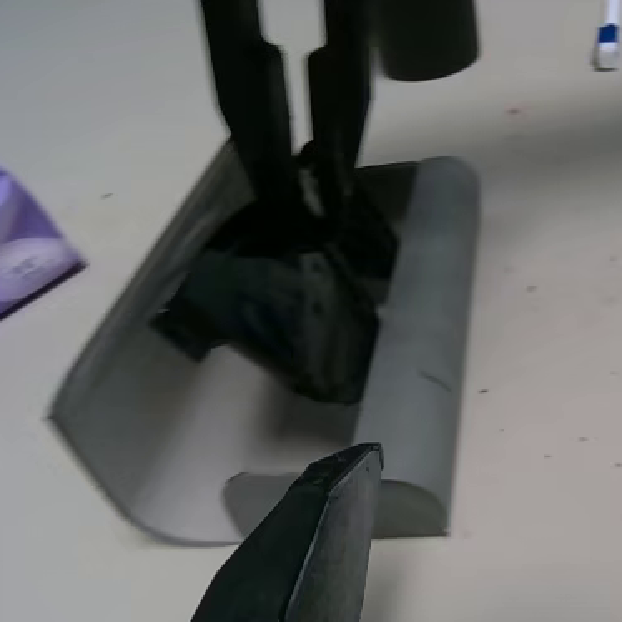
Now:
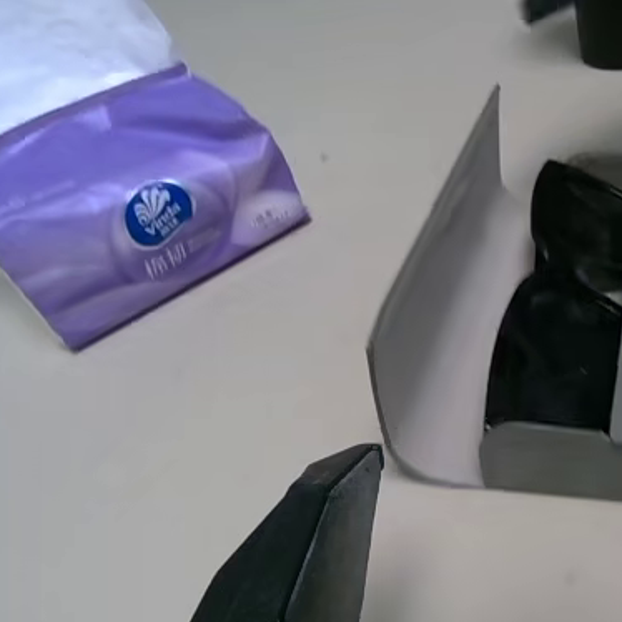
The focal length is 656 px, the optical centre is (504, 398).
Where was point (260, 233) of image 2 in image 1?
[20, 286]
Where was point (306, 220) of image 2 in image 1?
[80, 266]
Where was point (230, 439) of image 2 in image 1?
out of view
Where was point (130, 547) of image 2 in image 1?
out of view
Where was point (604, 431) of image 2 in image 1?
hidden
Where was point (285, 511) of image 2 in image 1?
on the gripper
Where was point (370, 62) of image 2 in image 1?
[166, 88]
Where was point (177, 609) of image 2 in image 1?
out of view
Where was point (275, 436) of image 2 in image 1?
[22, 515]
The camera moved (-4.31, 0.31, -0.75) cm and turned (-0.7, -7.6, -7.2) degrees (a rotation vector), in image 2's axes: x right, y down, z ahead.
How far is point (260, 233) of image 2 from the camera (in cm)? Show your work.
Same point in image 1: (20, 286)
Lens distortion: too large to triangulate
Depth: about 29.3 cm
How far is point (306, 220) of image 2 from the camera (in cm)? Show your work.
Same point in image 1: (80, 266)
Lens distortion: too large to triangulate
Depth: about 31.2 cm
